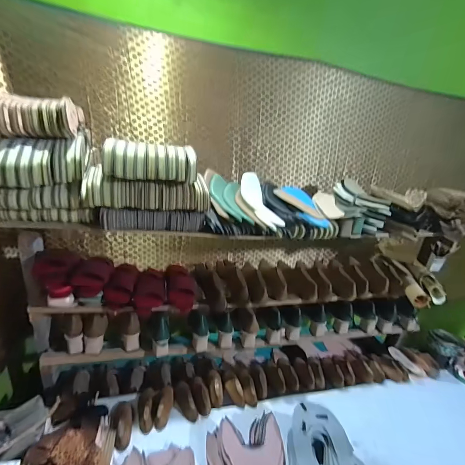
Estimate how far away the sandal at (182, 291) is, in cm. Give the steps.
Edge pixels: (179, 265), (183, 312)
True span ≈ 16.1 cm
Apparent span = √((183 - 179)² + (312 - 265)²) = 47 px
Focal length ≈ 280 px
Depth = focal length × true span / apparent span = 280 × 16.1 / 47 = 95.9 cm
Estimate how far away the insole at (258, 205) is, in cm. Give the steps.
Edge pixels: (242, 174), (275, 230)
True span ≈ 20.2 cm
Apparent span = √((275 - 242)² + (230 - 174)²) = 65 px
Depth = focal length × true span / apparent span = 280 × 20.2 / 65 = 87.0 cm
